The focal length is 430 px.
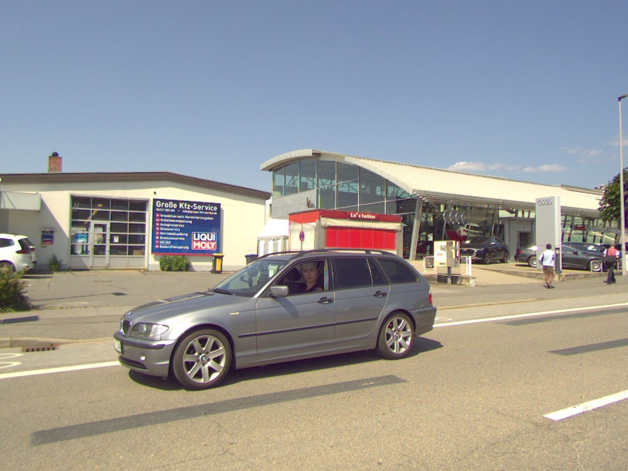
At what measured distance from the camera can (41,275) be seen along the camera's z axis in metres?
17.4

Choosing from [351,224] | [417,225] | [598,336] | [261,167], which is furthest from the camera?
[261,167]

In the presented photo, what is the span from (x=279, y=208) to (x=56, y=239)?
25.0 metres

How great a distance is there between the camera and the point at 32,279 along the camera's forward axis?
15.1 meters

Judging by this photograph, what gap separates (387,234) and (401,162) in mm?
19323

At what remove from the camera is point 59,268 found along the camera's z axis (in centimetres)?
2078

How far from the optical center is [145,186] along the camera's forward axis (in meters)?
23.4

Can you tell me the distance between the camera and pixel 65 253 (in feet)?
69.7

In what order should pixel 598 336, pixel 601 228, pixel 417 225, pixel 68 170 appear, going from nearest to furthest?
pixel 598 336, pixel 68 170, pixel 417 225, pixel 601 228

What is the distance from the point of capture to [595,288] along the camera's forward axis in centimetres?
1773

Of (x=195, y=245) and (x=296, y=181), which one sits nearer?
(x=195, y=245)

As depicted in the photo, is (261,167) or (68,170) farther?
(261,167)

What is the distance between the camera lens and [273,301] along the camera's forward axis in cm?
498

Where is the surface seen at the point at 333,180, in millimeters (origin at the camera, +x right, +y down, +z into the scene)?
(1585, -4422, 36462)

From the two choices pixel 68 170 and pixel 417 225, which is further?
pixel 417 225

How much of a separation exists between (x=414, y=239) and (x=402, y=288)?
23312 mm

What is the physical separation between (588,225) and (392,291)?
1497 inches

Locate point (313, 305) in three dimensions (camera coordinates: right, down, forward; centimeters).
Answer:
(-2, 80, 515)

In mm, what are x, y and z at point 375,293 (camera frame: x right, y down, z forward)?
(802, 742, 5812)

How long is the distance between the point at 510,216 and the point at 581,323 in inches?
995

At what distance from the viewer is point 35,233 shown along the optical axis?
20469 mm

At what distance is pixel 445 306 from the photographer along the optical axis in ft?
39.8

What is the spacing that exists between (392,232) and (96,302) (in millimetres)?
12280
